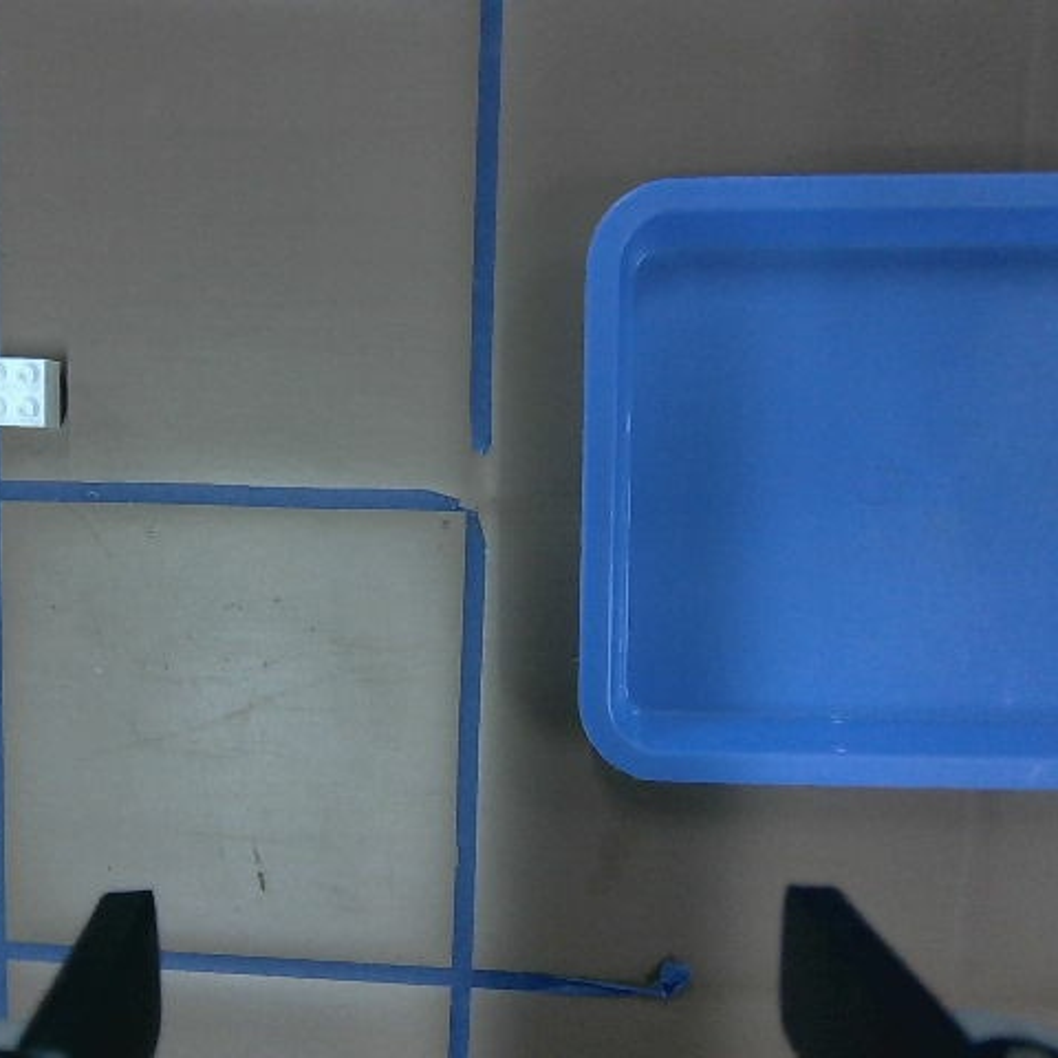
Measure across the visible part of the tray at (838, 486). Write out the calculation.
Actual size ≈ 26.4 cm
Opposite edges: (837, 177), (837, 783)
Apparent size = 783 - 177 = 606 px
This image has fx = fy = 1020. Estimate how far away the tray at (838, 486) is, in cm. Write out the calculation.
Depth = focal length · actual size / apparent size = 1020 · 26.4 / 606 = 44.4 cm
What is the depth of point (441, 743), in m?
0.503
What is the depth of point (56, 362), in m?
0.494
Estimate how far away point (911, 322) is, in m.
0.465
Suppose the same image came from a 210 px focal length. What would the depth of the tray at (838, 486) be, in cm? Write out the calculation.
Depth = focal length · actual size / apparent size = 210 · 26.4 / 606 = 9.1 cm
